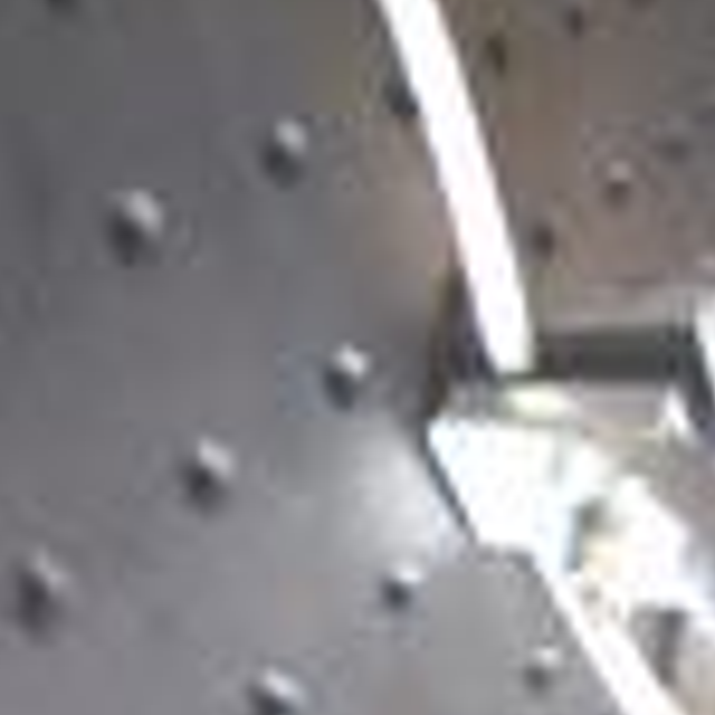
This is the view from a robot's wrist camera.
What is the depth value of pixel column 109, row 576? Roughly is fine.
About 0.12 metres.
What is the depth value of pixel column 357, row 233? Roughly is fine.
About 0.14 metres.
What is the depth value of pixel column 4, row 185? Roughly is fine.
About 0.11 metres.
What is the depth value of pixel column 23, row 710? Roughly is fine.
About 0.11 metres.
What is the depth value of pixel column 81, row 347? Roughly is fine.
About 0.11 metres.
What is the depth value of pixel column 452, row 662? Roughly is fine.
About 0.15 metres.
